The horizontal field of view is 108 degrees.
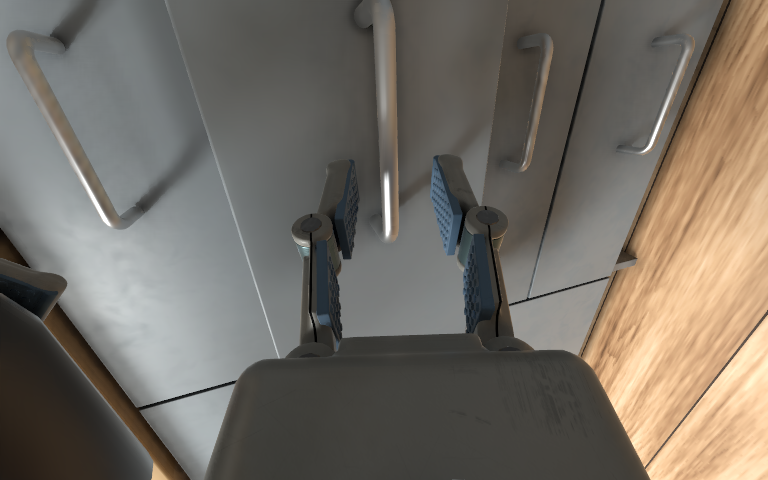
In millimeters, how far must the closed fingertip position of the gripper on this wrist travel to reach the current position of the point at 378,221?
62

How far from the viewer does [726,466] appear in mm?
483

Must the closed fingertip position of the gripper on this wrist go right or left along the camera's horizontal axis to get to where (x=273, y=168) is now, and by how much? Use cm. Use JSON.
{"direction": "left", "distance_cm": 7.3}

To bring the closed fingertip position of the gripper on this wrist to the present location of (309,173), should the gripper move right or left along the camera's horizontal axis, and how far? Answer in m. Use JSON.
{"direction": "left", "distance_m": 0.053}

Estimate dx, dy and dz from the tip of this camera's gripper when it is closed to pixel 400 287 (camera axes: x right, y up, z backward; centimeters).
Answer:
(0.9, -6.3, -11.0)

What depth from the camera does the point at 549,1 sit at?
10.79 inches

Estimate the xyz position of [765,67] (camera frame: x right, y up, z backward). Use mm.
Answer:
(501, 226, -370)

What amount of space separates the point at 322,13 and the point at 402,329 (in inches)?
9.51

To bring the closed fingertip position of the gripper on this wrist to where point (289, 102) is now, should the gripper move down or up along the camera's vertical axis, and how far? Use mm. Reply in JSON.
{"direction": "up", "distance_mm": 56}

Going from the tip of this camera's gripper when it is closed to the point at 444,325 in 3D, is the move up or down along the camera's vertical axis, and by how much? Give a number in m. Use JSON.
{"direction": "down", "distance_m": 0.108}

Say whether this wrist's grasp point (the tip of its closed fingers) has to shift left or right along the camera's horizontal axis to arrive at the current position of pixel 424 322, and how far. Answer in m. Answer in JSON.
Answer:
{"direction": "right", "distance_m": 0.034}

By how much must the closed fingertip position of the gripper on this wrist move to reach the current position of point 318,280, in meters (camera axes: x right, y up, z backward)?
(-0.025, -0.034, 0.048)

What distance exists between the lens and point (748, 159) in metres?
0.398

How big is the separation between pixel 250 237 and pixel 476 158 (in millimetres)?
170

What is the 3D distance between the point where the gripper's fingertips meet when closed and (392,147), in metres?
0.029

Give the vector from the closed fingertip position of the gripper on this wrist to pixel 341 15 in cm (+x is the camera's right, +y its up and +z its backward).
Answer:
(-2.8, 9.7, -1.4)

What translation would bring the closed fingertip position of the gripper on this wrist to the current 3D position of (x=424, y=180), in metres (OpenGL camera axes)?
(0.024, 0.022, -0.072)

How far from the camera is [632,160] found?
0.405m

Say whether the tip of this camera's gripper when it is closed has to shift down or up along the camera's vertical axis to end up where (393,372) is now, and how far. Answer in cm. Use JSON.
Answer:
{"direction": "down", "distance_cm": 4.6}

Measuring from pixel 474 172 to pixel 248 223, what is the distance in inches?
6.51
